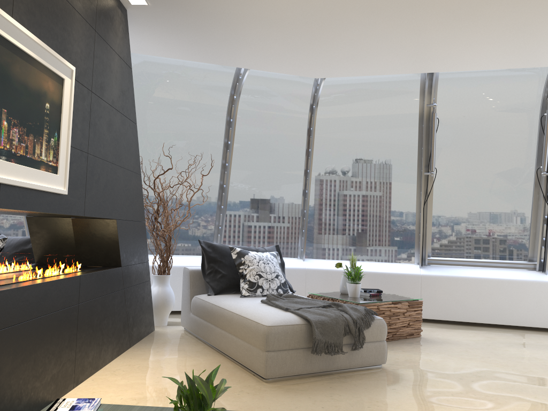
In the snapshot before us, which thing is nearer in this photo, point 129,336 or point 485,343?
point 129,336

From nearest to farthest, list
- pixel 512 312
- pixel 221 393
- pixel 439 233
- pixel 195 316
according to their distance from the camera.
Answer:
1. pixel 221 393
2. pixel 195 316
3. pixel 512 312
4. pixel 439 233

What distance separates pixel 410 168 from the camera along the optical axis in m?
6.52

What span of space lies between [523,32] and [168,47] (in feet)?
10.7

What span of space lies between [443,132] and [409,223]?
1.33 meters

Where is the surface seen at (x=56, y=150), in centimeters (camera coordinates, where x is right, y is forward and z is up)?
(-129, 283, 33)

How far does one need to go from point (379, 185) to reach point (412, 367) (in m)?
3.15

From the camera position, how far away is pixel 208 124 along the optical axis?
20.8 feet

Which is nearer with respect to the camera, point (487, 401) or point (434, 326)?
point (487, 401)

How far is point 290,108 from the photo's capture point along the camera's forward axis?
6.56 meters

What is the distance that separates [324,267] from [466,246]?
6.51 ft

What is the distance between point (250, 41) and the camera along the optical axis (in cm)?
450

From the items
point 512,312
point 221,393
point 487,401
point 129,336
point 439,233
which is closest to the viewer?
point 221,393

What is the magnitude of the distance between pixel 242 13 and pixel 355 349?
9.46 feet

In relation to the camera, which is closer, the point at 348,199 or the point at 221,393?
the point at 221,393

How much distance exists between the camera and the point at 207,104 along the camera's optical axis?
6254 millimetres

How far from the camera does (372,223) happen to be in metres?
6.82

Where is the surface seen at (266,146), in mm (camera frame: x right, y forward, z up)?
(-101, 6632, 826)

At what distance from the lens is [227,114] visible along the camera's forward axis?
6348 mm

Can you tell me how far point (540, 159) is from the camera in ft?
19.8

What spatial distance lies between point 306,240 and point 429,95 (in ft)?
8.76

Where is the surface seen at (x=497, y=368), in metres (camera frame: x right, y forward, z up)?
(1.93, 4.10, -1.41)

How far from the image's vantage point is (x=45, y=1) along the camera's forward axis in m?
2.65
